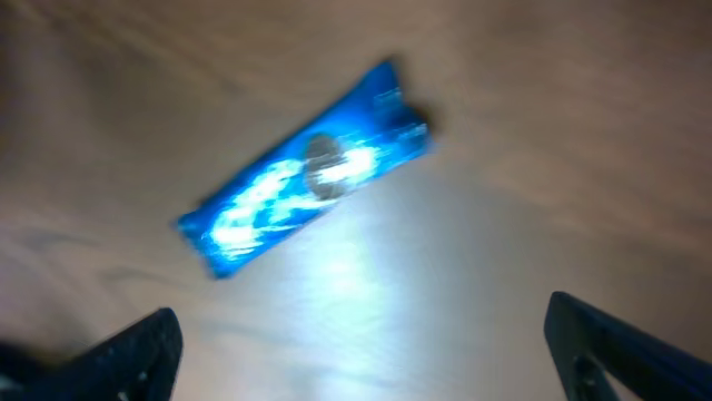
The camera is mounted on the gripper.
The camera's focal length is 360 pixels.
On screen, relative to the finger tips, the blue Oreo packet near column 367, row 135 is higher.
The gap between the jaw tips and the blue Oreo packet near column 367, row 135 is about 15 centimeters.
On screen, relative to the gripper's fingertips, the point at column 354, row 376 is lower.
